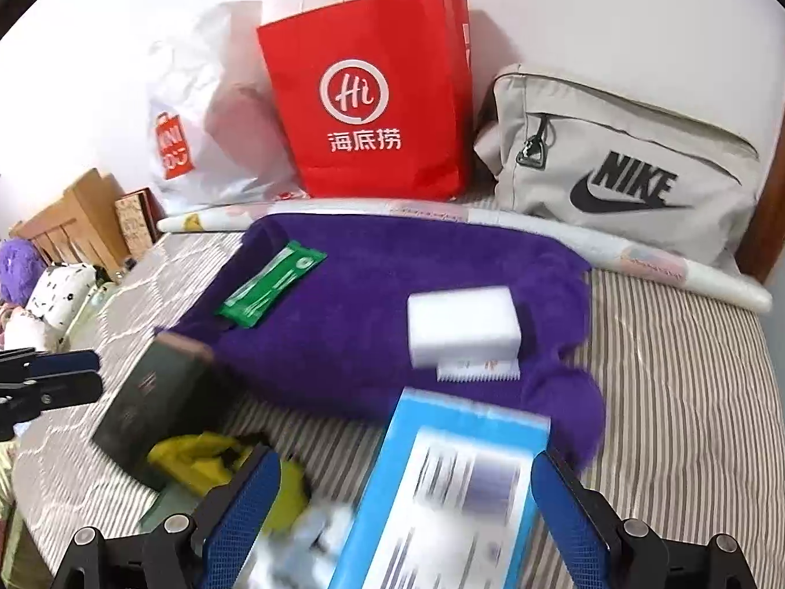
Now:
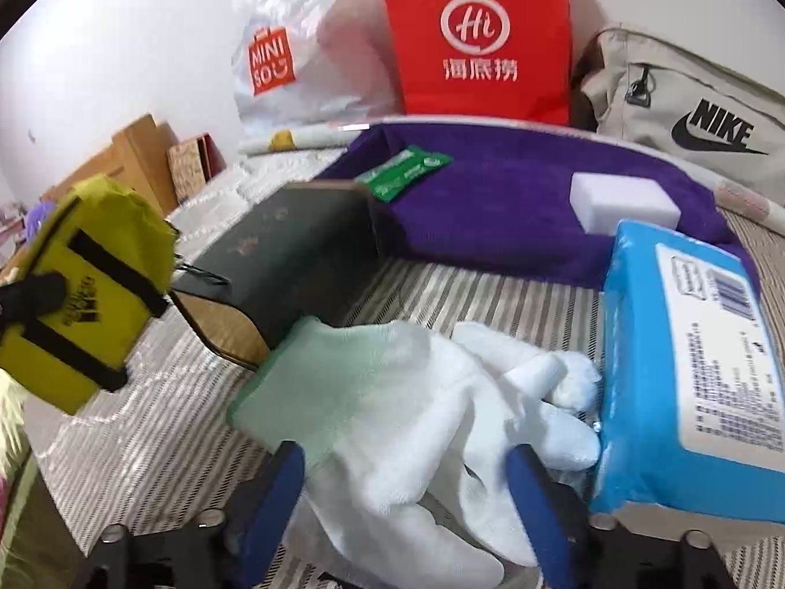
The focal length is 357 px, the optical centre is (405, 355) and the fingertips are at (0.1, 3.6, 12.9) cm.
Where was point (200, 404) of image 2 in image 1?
[129, 508]
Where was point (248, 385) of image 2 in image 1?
[151, 508]
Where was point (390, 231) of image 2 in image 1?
[237, 378]
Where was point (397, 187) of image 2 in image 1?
[263, 305]
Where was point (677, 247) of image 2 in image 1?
[451, 428]
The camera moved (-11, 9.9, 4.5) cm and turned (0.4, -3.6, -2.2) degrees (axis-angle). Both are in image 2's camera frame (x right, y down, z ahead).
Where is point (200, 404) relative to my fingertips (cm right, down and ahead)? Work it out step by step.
Match in image 1: (129, 508)
Lens distortion: too large to triangulate
Depth by eye ≈ 19.5 cm
Right of the camera ≈ -12.8 cm
Down from the camera ≈ 3.1 cm
From the fingertips = (right, down, depth) − fingertips = (-12.8, 3.1, 19.5) − (0.1, 3.6, 12.9) = (-12.9, -0.5, 6.6) cm
Between the fingers? no
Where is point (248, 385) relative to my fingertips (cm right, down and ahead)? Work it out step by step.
Match in image 1: (151, 508)
Lens distortion: too large to triangulate
Depth by eye ≈ 15.8 cm
Right of the camera ≈ -7.4 cm
Down from the camera ≈ 1.4 cm
From the fingertips = (right, down, depth) − fingertips = (-7.4, 1.4, 15.8) − (0.1, 3.6, 12.9) = (-7.5, -2.2, 2.9) cm
Between the fingers? no
